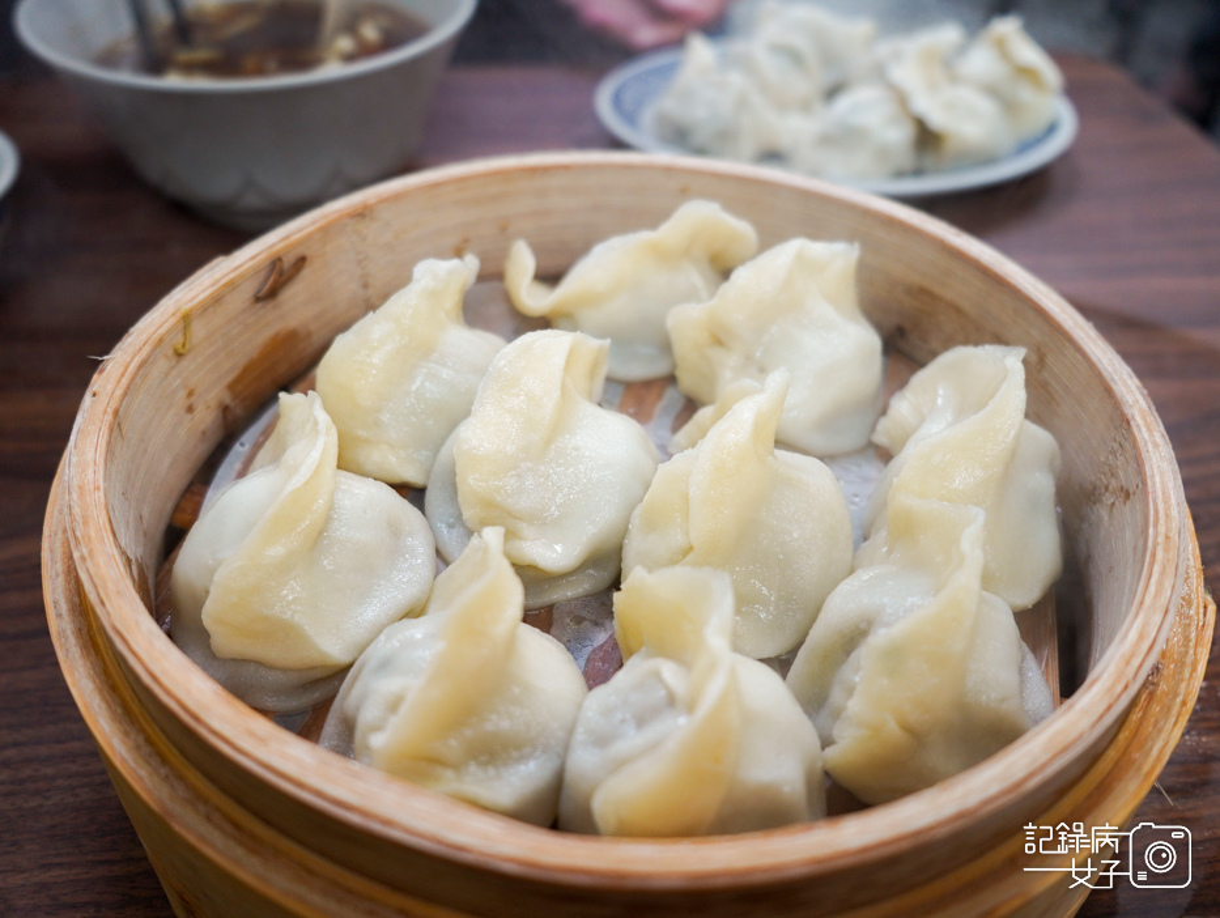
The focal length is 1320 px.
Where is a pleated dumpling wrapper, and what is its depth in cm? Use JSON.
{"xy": [296, 568], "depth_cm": 27.3}
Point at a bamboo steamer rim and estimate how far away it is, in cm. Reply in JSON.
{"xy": [569, 850], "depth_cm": 20.8}
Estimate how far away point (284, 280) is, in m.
0.328
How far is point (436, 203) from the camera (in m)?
0.354
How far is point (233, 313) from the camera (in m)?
0.317
